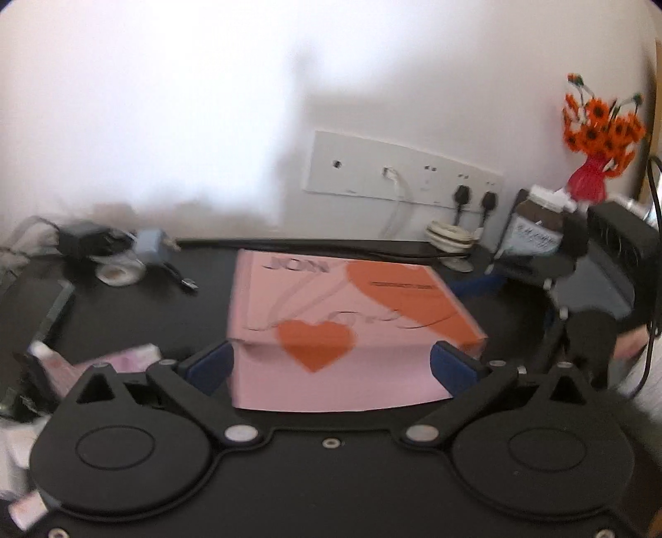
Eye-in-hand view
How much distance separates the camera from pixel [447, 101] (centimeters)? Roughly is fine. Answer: 45
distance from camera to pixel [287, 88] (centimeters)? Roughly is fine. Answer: 36
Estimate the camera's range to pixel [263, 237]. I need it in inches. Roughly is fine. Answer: 18
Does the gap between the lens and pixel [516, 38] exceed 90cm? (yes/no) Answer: no
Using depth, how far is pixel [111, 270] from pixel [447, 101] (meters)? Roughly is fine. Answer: 0.55
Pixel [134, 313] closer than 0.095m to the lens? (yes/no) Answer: no
